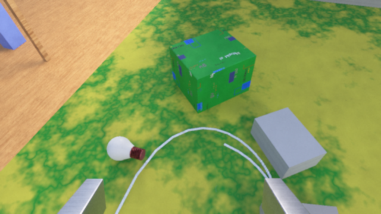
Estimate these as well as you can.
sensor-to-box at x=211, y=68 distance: 0.338 metres
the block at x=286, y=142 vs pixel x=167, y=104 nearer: The block at x=286, y=142
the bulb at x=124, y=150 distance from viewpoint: 0.314 metres
